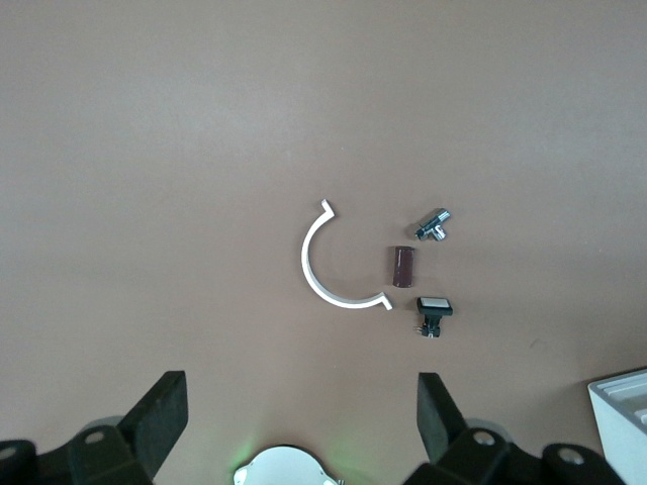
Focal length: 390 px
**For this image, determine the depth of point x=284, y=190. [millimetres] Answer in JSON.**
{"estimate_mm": 616}

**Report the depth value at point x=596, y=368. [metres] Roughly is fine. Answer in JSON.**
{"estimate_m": 0.64}

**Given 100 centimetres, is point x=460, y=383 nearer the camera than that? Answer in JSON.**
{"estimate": true}

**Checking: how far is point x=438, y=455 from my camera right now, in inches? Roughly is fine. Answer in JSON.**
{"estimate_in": 5}

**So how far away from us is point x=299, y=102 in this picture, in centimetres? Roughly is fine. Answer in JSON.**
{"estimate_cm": 59}

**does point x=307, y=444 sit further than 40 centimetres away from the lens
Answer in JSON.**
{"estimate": true}

